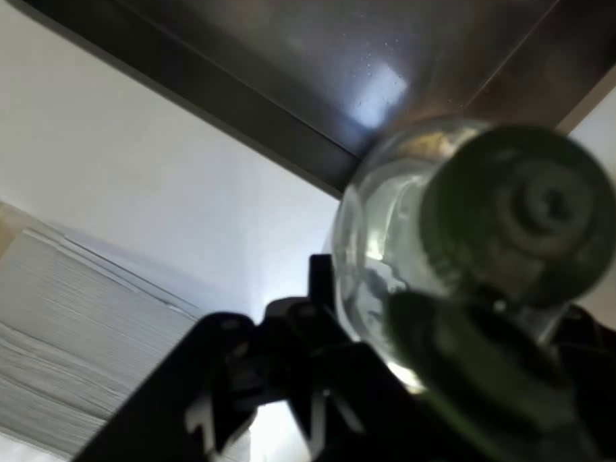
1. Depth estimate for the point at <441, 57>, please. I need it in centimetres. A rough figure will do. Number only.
55
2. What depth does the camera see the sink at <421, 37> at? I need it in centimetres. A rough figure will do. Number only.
53
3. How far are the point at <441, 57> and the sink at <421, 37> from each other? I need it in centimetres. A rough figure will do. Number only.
3
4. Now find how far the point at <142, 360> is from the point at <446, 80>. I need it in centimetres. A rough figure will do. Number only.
43
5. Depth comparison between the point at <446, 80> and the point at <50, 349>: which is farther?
point at <446, 80>
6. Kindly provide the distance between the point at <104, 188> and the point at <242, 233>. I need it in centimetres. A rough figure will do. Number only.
12
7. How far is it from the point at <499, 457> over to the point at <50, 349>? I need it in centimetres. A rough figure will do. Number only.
35
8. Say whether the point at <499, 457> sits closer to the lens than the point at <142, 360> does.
Yep
